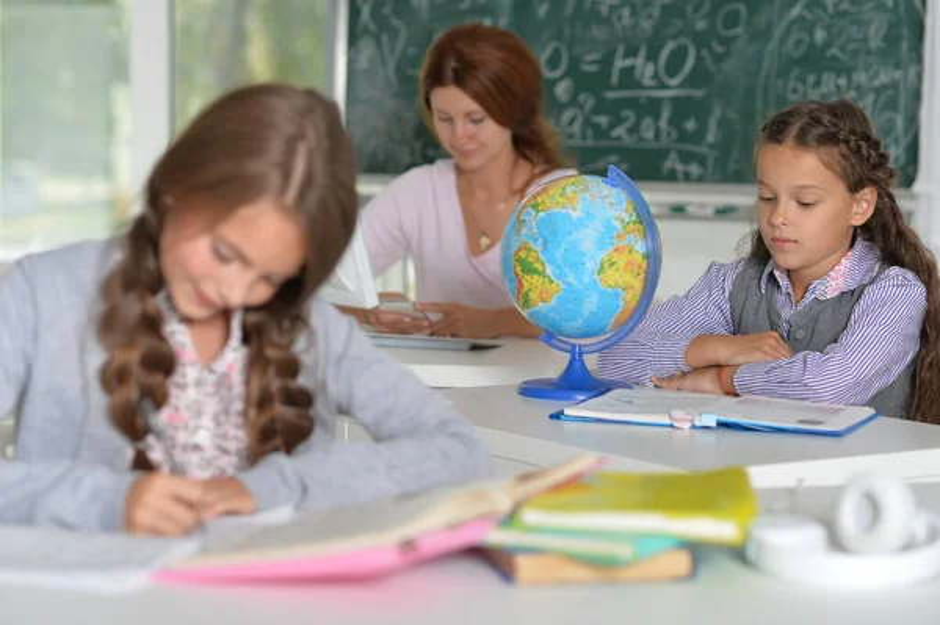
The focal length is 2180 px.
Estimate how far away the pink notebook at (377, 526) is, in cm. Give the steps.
Endpoints: (175, 562), (585, 473)
Actual span: about 34.8 cm
Apparent span = sqrt((585 - 175)^2 + (562 - 473)^2) = 420 px
Distance = focal length * actual span / apparent span = 2180 * 34.8 / 420 = 180.6 cm
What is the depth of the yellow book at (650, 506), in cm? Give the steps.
Endpoints: (521, 503), (750, 525)
Actual span: about 19.7 cm
Apparent span = sqrt((750 - 521)^2 + (525 - 503)^2) = 230 px
Distance = focal length * actual span / apparent span = 2180 * 19.7 / 230 = 186.7 cm
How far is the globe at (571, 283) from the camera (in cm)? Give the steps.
Endpoints: (577, 174), (577, 402)
Actual span: about 28.5 cm
Apparent span = 402 - 174 = 228 px
Distance = focal length * actual span / apparent span = 2180 * 28.5 / 228 = 272.5 cm
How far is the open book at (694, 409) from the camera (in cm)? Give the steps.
Endpoints: (575, 403), (864, 424)
Actual span: about 34.6 cm
Apparent span = sqrt((864 - 575)^2 + (424 - 403)^2) = 290 px
Distance = focal length * actual span / apparent span = 2180 * 34.6 / 290 = 260.1 cm
